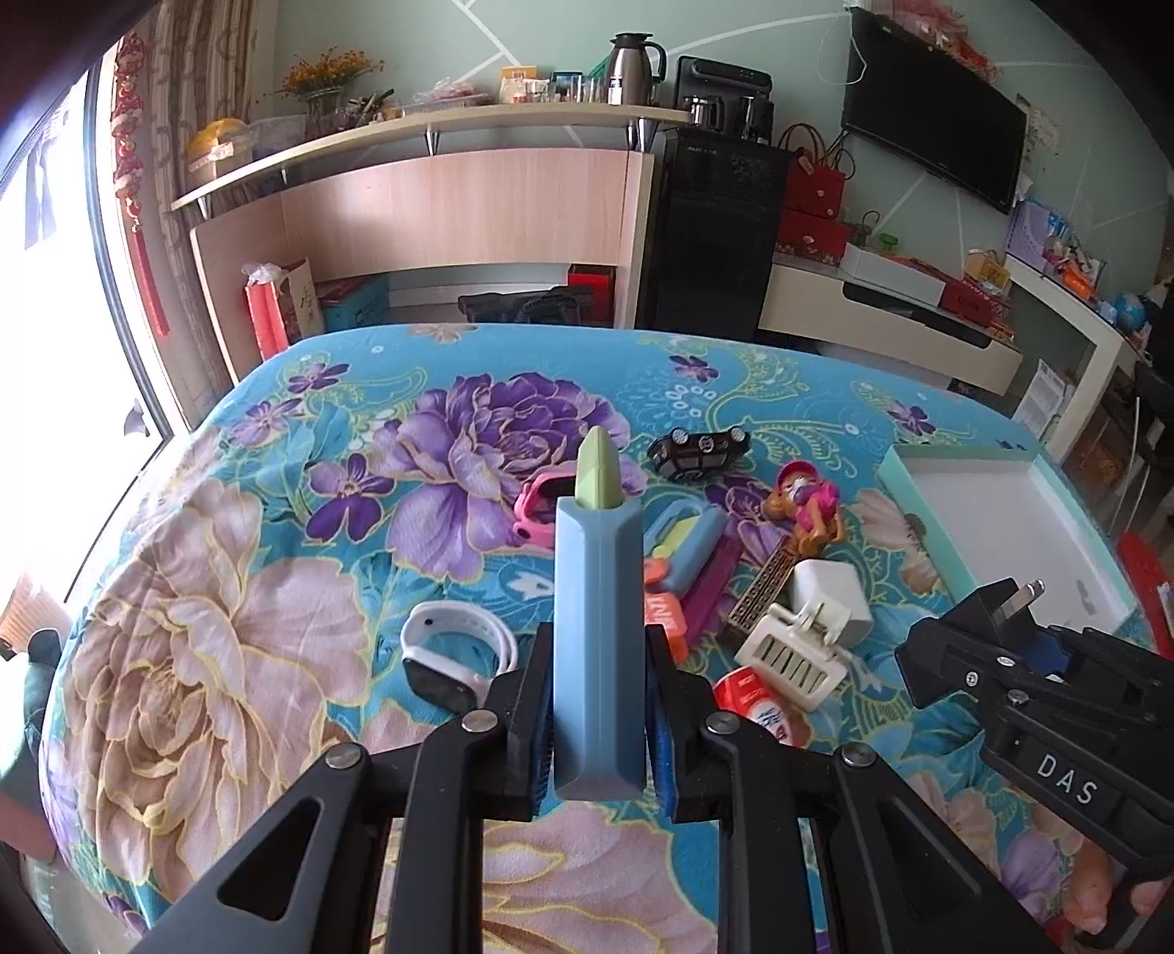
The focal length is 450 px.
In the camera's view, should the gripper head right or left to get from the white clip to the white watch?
left
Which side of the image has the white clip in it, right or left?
right
